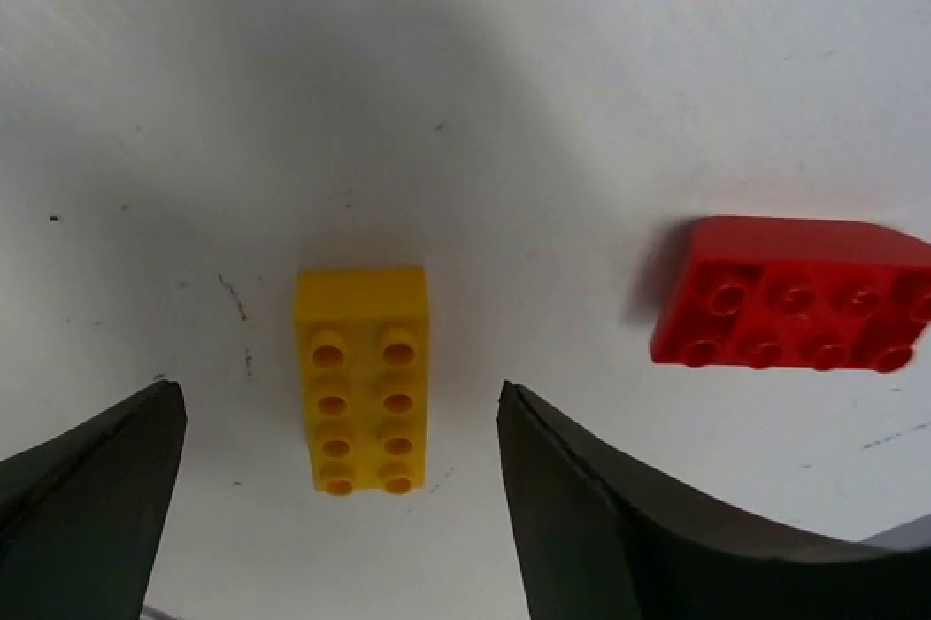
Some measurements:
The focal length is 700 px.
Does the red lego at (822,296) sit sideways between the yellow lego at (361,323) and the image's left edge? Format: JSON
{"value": "no"}

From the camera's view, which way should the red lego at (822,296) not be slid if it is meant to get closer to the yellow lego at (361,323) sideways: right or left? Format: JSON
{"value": "right"}

